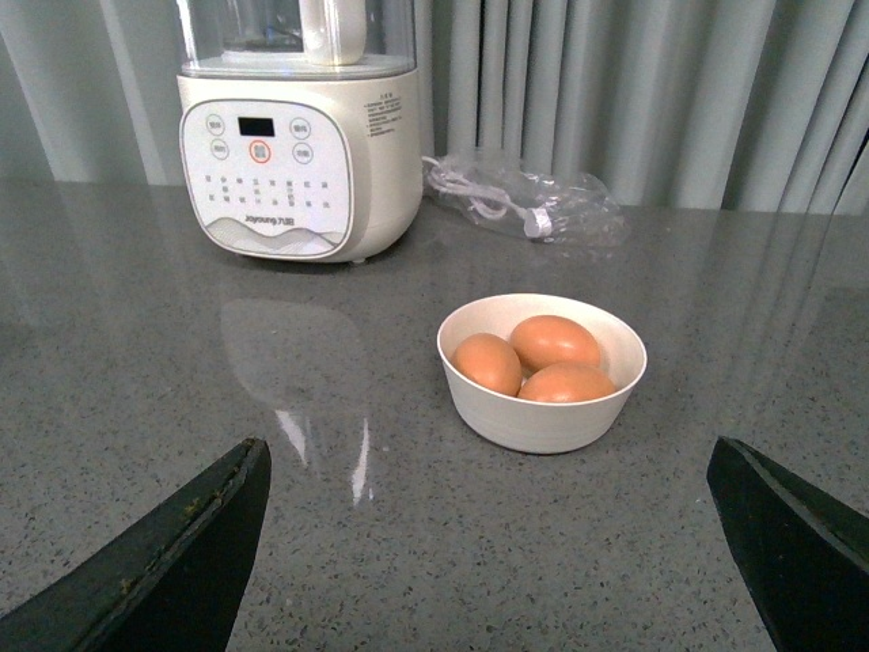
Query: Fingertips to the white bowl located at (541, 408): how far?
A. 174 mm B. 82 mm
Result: A. 174 mm
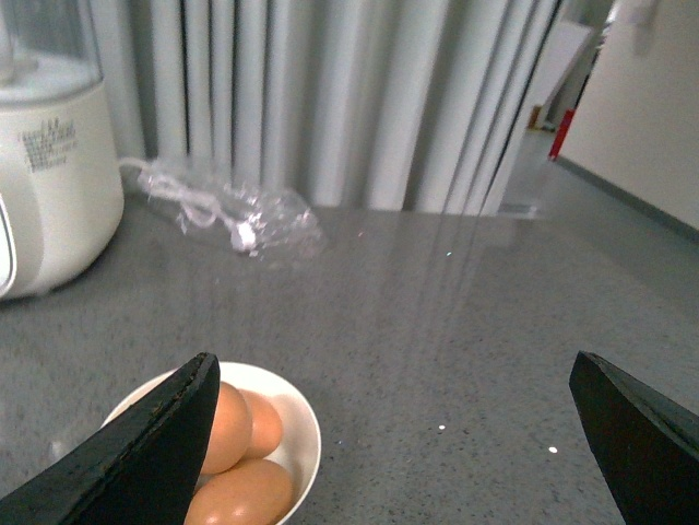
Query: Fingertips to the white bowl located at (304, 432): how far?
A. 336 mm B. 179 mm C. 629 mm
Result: B. 179 mm
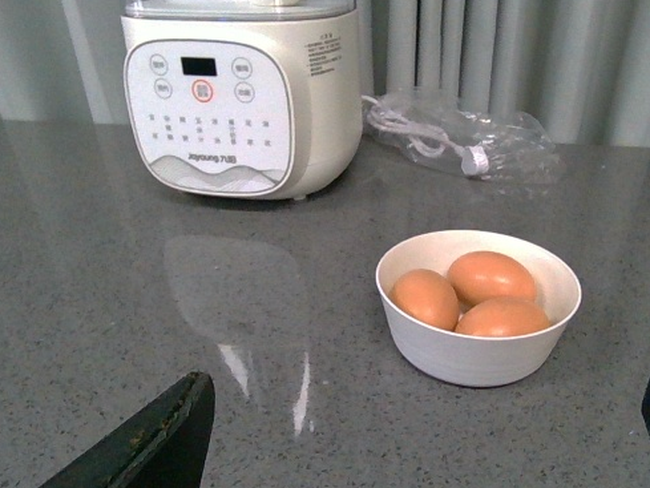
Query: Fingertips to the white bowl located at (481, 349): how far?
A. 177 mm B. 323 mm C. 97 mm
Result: A. 177 mm
